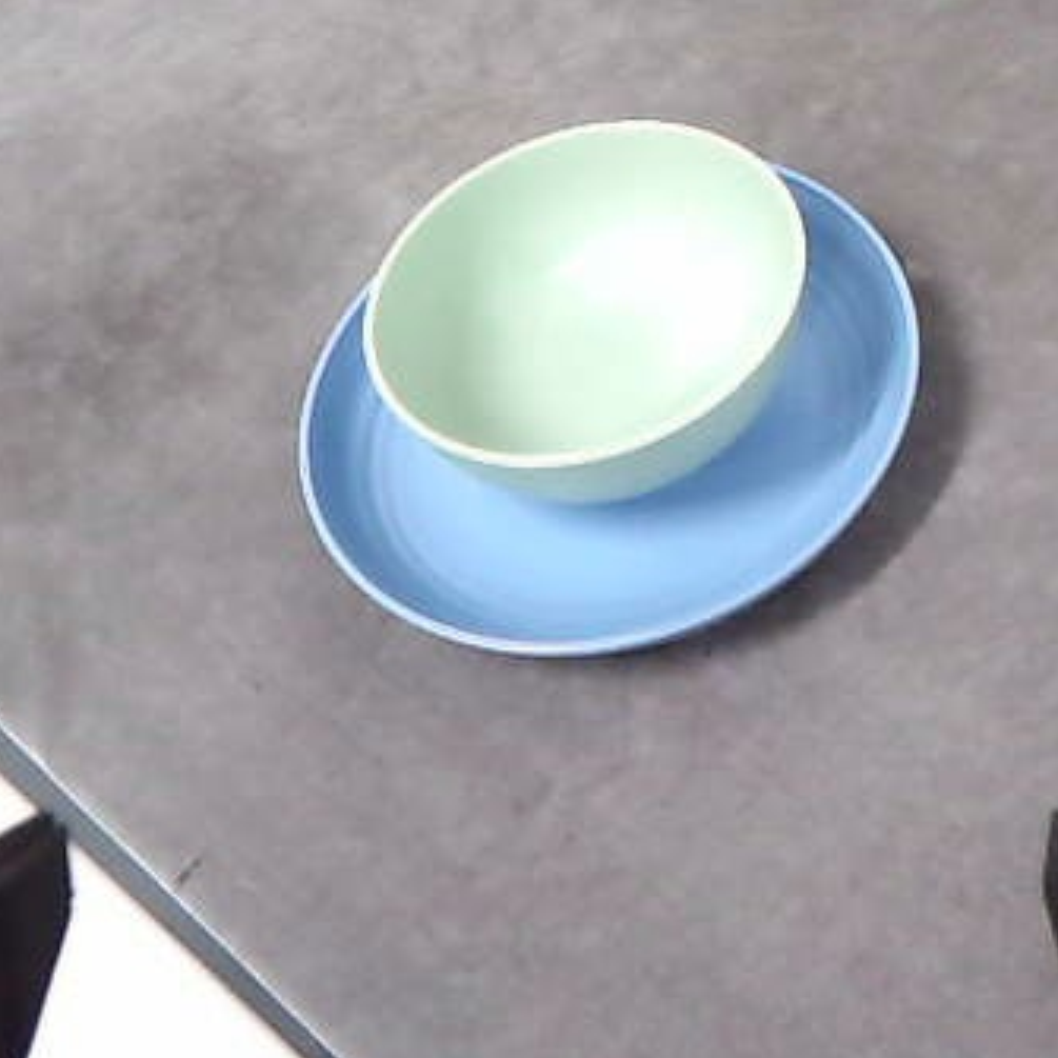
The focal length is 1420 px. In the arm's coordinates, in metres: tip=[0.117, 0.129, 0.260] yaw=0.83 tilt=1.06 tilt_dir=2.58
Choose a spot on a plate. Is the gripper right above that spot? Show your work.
Plate: at (838, 440)
Going straight down, the gripper lands: below the image
Error right in the image ~ 0.017 m
Error up in the image ~ 0.229 m
Image right, in the arm's axes = (cos(yaw), sin(yaw)) = (cos(0.83), sin(0.83)) = (0.675, 0.738)
Image up, in the arm's axes = (-sin(yaw), cos(yaw)) = (-0.738, 0.675)
Move = error right * image right + error up * image up = 0.017 * (0.675, 0.738) + 0.229 * (-0.738, 0.675) = (-0.158, 0.167) m
New position = tip + move = (0.117, 0.129) + (-0.158, 0.167) = (-0.041, 0.296) m
Length of the move = sqrt((-0.158)**2 + 0.167**2) = 0.230 m
Lined up (within 0.02 m)? 0.230 >= 0.02, so no
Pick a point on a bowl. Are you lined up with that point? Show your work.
Bowl: at (592, 304)
Going straight down, the gripper lands: below the image
Error right in the image ~ -0.056 m
Error up in the image ~ 0.295 m
Image right, in the arm's axes = (cos(yaw), sin(yaw)) = (cos(0.83), sin(0.83)) = (0.675, 0.738)
Image up, in the arm's axes = (-sin(yaw), cos(yaw)) = (-0.738, 0.675)
Move = error right * image right + error up * image up = -0.056 * (0.675, 0.738) + 0.295 * (-0.738, 0.675) = (-0.256, 0.158) m
New position = tip + move = (0.117, 0.129) + (-0.256, 0.158) = (-0.139, 0.287) m
Length of the move = sqrt((-0.256)**2 + 0.158**2) = 0.301 m
Lined up (within 0.02 m)? 0.301 >= 0.02, so no
